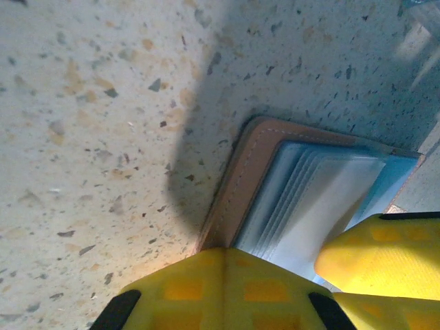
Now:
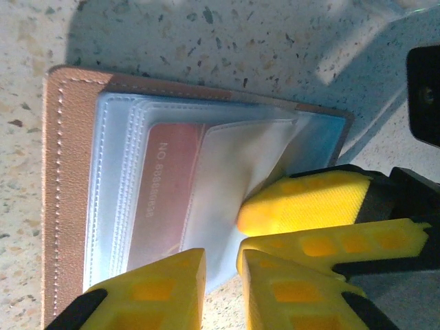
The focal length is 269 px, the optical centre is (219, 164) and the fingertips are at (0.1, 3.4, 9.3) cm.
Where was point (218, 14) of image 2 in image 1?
[356, 70]
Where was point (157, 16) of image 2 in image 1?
[315, 75]
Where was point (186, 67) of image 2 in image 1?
[319, 118]
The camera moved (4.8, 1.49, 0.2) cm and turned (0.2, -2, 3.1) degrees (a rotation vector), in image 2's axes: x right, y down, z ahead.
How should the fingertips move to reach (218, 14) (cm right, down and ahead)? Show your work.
Match in image 1: (356, 70)
Lens distortion: small
Corrected for the turn = (356, 70) rotated by (-0.2, 2, -3.1) degrees = (362, 62)
Disparity in x = 362 − 218 = 144 px
Pixels from centre = 362 − 219 = 143 px
Depth = (focal length × move right − pixels from centre × move ahead) ÷ disparity = (269 × 4.8 − 143 × 0.2) ÷ 144 = (1291.2 − 28.6) ÷ 144 = 1262.6 ÷ 144 = 8.8 cm
Right of the camera = (x − centre x) × depth ÷ focal length = (218 − 219) × 8.8 ÷ 269 = 0.0 cm
Down from the camera = (y − centre y) × depth ÷ focal length = (14 − 164) × 8.8 ÷ 269 = -4.9 cm
From the fingertips = (right, down, depth) − fingertips = (0.0, -4.9, 8.8) − (0.1, 3.4, 9.3) = (-0.1, -8.3, -0.5) cm
Between the fingers? no
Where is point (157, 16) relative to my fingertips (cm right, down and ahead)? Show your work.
Match in image 1: (315, 75)
Lens distortion: small
Corrected for the turn = (315, 75) rotated by (-0.2, 2, -3.1) degrees = (321, 70)
Disparity in x = 321 − 157 = 164 px
Pixels from centre = 321 − 219 = 102 px
Depth = (focal length × move right − pixels from centre × move ahead) ÷ disparity = (269 × 4.8 − 102 × 0.2) ÷ 164 = (1291.2 − 20.4) ÷ 164 = 1270.8 ÷ 164 = 7.7 cm
Right of the camera = (x − centre x) × depth ÷ focal length = (157 − 219) × 7.7 ÷ 269 = -1.8 cm
Down from the camera = (y − centre y) × depth ÷ focal length = (16 − 164) × 7.7 ÷ 269 = -4.2 cm
From the fingertips = (right, down, depth) − fingertips = (-1.8, -4.2, 7.7) − (0.1, 3.4, 9.3) = (-1.9, -7.6, -1.6) cm
Between the fingers? no
